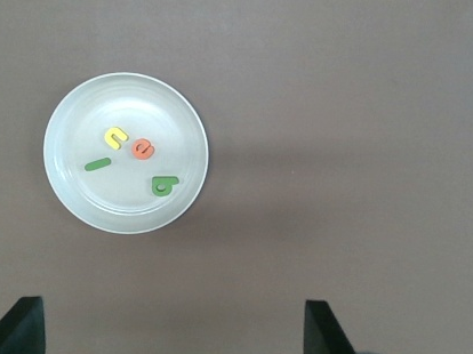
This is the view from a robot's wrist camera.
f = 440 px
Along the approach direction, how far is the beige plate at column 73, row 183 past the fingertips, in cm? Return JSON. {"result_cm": 39.0}
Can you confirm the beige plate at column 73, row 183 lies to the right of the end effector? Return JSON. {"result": false}
